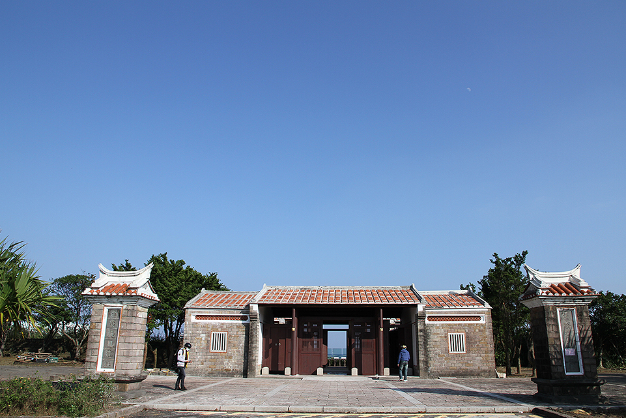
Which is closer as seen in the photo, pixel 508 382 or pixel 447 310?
pixel 508 382

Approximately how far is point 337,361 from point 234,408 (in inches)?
1049

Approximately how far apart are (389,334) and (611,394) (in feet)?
38.9

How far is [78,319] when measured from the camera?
120 ft

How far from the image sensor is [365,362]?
20791mm

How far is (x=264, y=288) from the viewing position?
72.1 feet

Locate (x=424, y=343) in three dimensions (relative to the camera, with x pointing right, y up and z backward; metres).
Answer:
(5.19, -6.29, -19.88)

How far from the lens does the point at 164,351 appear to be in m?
31.1

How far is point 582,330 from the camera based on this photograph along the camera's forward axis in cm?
1151

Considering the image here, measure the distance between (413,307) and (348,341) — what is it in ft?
12.2

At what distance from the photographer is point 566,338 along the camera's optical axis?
11474 millimetres

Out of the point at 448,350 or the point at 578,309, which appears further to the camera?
the point at 448,350

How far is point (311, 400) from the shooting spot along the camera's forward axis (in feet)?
37.6

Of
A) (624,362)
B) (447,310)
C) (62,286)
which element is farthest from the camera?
(62,286)

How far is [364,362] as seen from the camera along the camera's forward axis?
68.2ft

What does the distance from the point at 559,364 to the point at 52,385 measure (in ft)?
41.1

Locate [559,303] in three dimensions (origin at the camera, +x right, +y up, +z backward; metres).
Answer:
(6.77, -2.60, -11.69)

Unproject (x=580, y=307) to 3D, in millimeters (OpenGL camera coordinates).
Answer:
(7293, -2694, -11628)

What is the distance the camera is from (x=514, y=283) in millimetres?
25358

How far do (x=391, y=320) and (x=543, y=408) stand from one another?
13.6 meters

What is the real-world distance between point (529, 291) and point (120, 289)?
11.8m

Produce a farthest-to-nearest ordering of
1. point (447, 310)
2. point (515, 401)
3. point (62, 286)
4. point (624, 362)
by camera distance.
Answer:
1. point (62, 286)
2. point (624, 362)
3. point (447, 310)
4. point (515, 401)

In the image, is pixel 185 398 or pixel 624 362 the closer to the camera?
pixel 185 398
